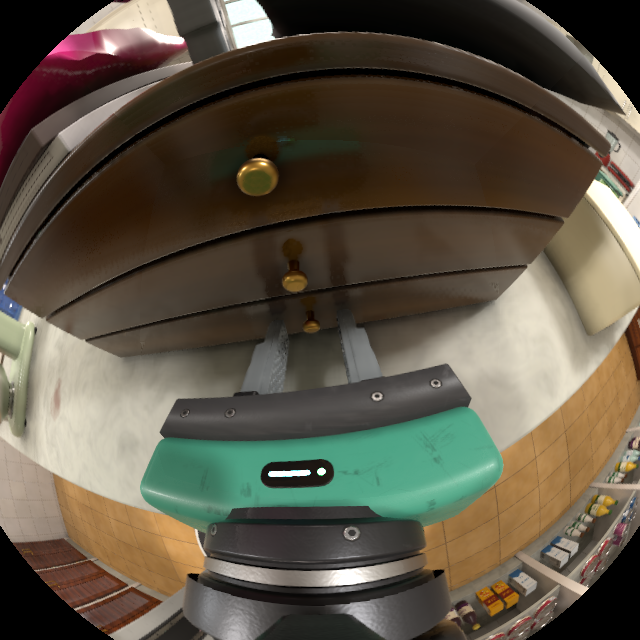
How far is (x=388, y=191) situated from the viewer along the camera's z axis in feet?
0.25

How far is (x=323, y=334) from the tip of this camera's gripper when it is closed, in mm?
30

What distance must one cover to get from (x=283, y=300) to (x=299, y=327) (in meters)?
0.05

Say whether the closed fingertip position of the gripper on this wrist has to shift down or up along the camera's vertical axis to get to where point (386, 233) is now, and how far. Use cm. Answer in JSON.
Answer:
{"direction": "up", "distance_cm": 4.5}

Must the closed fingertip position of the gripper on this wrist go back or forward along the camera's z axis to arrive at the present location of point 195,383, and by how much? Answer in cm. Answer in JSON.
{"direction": "forward", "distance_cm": 2.2}

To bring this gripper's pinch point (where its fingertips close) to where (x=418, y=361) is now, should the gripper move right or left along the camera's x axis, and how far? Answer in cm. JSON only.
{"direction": "right", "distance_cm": 8.7}

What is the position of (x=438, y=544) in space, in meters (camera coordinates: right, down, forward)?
(0.577, 1.093, 0.617)

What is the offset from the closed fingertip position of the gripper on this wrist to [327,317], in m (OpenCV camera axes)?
(0.011, -0.007, 0.008)

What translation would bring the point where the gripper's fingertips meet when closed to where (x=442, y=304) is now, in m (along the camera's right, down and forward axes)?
(0.111, -0.018, 0.013)

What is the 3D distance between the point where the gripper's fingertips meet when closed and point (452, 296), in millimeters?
117

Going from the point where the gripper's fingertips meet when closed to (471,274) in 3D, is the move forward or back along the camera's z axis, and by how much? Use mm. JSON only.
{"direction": "back", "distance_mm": 28}

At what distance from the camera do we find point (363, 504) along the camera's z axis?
39 mm

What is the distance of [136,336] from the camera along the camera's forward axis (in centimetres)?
15.9

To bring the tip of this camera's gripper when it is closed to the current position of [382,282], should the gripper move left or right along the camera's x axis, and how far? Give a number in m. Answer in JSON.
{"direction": "right", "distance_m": 0.045}

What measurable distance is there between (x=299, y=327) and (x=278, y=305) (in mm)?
41

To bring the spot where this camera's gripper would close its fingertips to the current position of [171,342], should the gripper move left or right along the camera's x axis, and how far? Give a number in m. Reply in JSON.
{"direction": "left", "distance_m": 0.131}

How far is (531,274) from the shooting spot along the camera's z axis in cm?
19.3

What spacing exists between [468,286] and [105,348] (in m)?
0.36

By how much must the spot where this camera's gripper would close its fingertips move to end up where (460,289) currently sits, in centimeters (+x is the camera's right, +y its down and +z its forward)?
(11.6, -2.9, -0.9)

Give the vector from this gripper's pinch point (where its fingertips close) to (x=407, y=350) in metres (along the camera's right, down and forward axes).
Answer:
(0.078, 0.020, 0.014)
